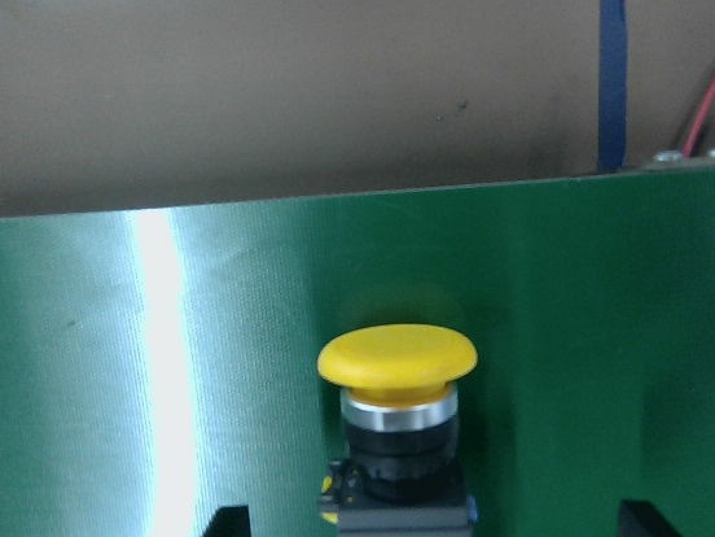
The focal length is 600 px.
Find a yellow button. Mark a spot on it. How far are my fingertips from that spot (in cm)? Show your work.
Where the fingertips would meet: pixel (430, 516), depth ≈ 16.0 cm
Yellow button: pixel (402, 363), depth ≈ 14.7 cm
Forward = object depth - fingertip depth = 14.7 - 16.0 = -1.3 cm
Right of the fingertips ≈ -0.8 cm
Down from the fingertips ≈ -4.2 cm
Total distance = sqrt(forward^2 + right^2 + down^2) = sqrt((-1.3)^2 + (-0.8)^2 + (-4.2)^2) = 4.5 cm
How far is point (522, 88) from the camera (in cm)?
22.6
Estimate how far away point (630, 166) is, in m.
0.23
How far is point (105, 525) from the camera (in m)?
0.18
